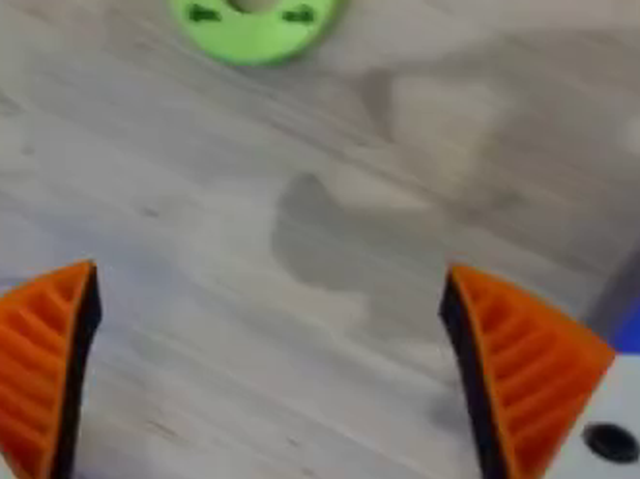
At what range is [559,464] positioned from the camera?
0.379ft

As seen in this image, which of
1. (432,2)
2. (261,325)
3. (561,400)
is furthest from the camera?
(261,325)

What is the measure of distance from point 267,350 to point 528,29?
0.224 meters

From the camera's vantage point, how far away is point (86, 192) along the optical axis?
1.351 feet

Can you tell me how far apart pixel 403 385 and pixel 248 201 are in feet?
0.454

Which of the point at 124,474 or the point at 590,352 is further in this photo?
the point at 124,474

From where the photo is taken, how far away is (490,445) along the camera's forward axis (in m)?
0.131

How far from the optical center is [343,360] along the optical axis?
1.357 feet

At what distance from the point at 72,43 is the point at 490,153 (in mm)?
238

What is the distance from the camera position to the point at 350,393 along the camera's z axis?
16.45 inches

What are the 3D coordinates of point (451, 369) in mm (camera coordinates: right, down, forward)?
(73, 74, 407)

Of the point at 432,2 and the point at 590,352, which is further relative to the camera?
the point at 432,2

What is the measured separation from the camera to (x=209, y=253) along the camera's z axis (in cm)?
41.0

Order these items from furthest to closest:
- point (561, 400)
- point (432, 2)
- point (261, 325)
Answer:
point (261, 325) > point (432, 2) > point (561, 400)

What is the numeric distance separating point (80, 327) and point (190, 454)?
319 mm

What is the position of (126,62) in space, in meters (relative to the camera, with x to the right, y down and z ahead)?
(-0.109, -0.100, 0.391)

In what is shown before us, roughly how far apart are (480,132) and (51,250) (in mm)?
260

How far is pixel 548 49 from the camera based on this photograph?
1.188 feet

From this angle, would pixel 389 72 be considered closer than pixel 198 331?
Yes

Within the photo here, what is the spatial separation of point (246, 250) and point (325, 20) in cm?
13.4

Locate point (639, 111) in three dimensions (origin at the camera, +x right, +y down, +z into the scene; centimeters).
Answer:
(15.6, -6.3, 36.4)

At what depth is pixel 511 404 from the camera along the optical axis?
0.136 metres

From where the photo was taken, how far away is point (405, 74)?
0.374 m
